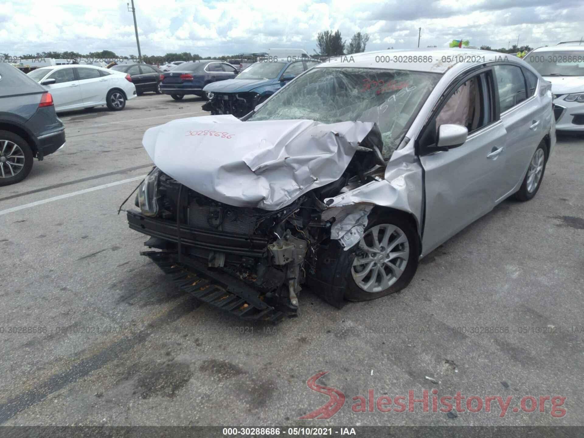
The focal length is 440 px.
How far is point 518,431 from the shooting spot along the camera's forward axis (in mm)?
2309

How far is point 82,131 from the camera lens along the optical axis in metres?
11.3

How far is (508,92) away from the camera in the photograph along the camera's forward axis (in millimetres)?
4512

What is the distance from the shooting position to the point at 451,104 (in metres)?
3.67

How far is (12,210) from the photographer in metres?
5.41

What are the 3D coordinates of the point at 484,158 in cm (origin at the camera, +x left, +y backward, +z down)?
(-172, -395, -54)

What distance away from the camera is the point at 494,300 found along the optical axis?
3484mm

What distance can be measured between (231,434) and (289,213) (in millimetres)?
1287

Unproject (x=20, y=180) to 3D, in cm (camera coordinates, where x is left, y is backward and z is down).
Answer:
(408, -664, -57)

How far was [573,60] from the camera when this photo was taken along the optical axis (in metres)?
9.61

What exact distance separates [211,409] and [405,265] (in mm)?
1831

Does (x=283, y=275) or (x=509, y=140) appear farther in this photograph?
(x=509, y=140)

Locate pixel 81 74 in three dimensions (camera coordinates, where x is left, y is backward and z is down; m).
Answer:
(6.69, -14.06, -4.58)

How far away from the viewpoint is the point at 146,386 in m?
2.58

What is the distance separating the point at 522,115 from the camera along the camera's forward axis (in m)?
4.61

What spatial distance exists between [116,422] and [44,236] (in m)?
2.99

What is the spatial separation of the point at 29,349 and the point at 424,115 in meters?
3.26

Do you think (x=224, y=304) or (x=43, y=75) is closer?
(x=224, y=304)

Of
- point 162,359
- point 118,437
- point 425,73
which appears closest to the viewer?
point 118,437

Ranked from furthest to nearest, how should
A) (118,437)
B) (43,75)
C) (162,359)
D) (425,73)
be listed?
(43,75), (425,73), (162,359), (118,437)

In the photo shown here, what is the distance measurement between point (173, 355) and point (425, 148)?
7.61 ft

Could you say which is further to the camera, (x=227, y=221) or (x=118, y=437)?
(x=227, y=221)

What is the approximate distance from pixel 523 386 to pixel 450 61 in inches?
105
